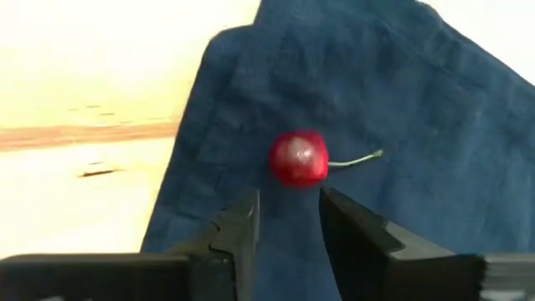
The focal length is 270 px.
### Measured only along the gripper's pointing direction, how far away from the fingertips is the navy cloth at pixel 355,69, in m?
0.011 meters

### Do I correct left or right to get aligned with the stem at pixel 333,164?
right

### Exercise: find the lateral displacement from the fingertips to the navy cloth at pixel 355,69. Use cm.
2.3 centimeters to the right

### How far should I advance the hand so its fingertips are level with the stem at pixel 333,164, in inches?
0.4 inches

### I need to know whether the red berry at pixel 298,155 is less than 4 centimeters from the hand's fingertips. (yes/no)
yes

